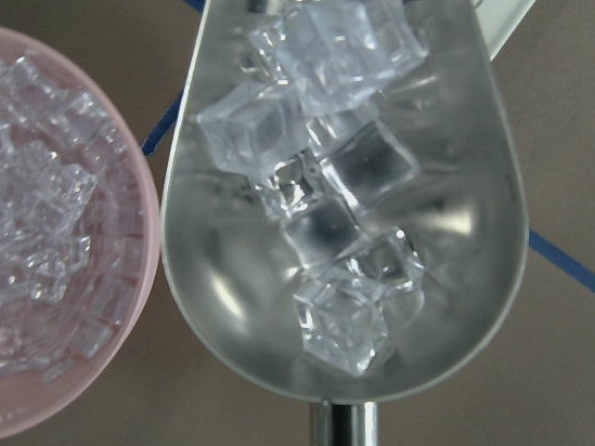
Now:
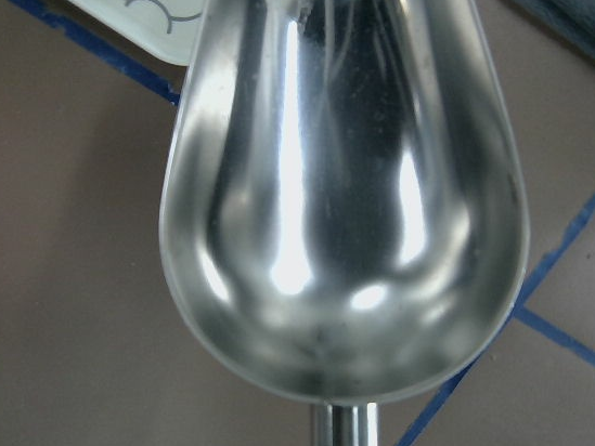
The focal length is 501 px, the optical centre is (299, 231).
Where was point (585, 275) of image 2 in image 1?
out of view
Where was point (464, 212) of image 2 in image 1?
moved
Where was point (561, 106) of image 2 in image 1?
out of view
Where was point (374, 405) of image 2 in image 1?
on the gripper
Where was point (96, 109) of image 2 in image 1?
hidden
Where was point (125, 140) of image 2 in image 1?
hidden
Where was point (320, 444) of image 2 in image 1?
on the gripper
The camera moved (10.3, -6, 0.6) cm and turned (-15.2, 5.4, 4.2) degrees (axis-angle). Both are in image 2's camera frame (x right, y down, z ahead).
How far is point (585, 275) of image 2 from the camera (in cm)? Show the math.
In image 1: out of view, so can't triangulate
Depth ≈ 34.3 cm
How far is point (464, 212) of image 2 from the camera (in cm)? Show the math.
In image 1: it moved, so can't triangulate
Depth ≈ 14.2 cm
